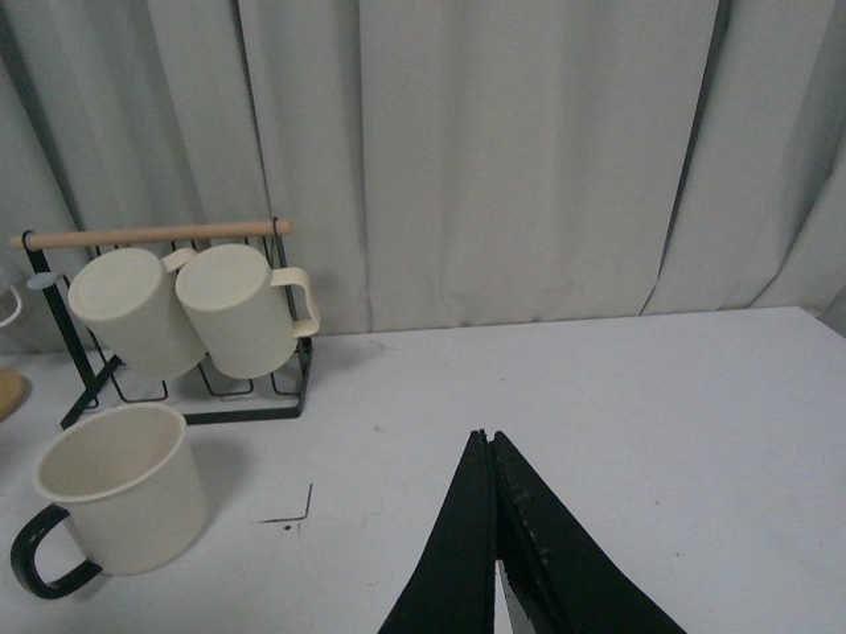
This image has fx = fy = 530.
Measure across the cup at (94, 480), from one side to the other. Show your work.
Physical size ≈ 11.0 cm
Edge pixels: (77, 425), (123, 574)
Apparent size = √((123 − 77)² + (574 − 425)²) = 156 px
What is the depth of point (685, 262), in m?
0.614
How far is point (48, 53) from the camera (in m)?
0.445
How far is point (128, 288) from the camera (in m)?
0.419
